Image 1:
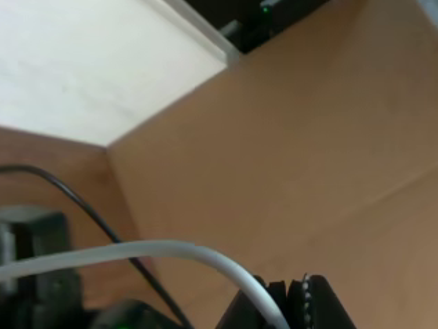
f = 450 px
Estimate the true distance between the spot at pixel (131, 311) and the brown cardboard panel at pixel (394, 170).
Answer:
64.7 cm.
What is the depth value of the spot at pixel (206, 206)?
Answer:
99.2 cm.
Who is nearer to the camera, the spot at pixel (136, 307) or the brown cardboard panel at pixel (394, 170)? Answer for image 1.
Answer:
The spot at pixel (136, 307).
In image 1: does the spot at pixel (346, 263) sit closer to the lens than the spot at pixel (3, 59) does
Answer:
No.
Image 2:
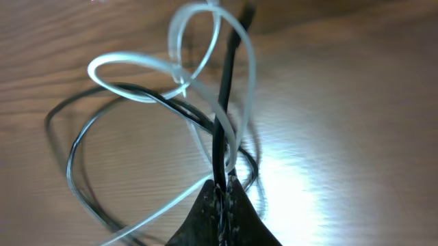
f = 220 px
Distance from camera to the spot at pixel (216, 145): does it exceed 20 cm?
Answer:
No.
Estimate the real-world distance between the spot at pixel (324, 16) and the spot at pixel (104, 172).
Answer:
24.6 cm.
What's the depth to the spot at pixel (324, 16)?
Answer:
14.6 cm.
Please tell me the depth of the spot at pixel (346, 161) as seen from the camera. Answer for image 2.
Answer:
16.9 cm.
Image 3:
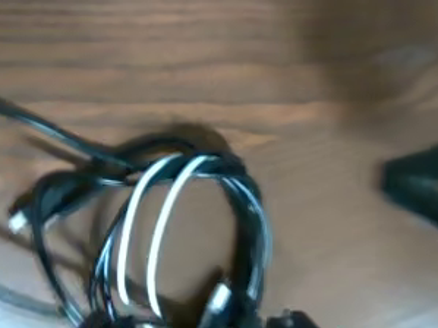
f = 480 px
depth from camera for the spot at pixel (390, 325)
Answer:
37.0 cm.
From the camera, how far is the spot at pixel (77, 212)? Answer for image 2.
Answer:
26.7 cm.
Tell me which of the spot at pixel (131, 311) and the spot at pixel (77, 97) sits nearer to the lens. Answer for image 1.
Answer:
The spot at pixel (131, 311).
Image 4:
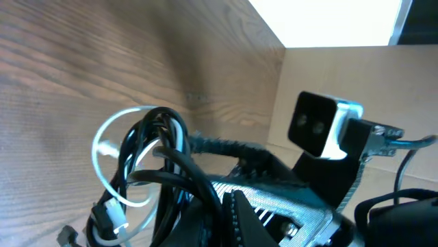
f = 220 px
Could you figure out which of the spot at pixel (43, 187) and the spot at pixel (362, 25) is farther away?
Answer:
The spot at pixel (362, 25).
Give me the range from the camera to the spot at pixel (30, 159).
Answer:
27.3 cm.
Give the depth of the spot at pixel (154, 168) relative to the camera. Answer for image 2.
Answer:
21.8 cm.
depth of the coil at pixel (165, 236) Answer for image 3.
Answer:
26.8 cm.
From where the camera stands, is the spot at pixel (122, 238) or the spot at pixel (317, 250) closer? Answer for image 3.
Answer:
The spot at pixel (122, 238).
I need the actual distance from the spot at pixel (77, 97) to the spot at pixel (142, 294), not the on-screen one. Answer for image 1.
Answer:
41.0 cm.
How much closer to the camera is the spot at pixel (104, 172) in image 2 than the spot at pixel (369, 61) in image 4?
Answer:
53.3 cm.
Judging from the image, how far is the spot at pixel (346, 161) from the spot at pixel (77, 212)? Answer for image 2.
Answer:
29.6 cm.
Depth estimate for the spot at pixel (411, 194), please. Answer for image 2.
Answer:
16.4 cm.
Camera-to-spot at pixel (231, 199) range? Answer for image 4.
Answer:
8.6 cm.
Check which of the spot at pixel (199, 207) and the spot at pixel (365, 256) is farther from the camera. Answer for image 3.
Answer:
The spot at pixel (365, 256).
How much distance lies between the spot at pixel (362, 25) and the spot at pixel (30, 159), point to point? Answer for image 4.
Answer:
85.0 cm.
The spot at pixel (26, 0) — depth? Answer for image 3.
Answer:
22.9 cm.
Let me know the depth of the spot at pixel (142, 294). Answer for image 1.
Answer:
95.1 cm.
